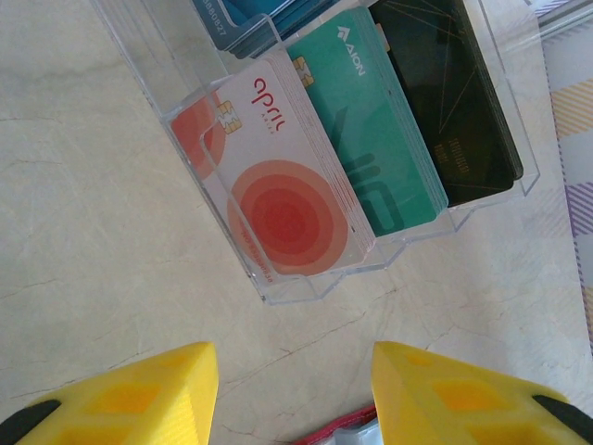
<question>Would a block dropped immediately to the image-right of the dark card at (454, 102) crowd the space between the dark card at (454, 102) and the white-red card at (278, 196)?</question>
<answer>No</answer>
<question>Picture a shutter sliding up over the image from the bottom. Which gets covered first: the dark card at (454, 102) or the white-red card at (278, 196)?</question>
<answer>The white-red card</answer>
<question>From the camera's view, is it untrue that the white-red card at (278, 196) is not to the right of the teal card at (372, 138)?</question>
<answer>No</answer>
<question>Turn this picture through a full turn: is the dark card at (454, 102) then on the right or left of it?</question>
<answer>Right</answer>
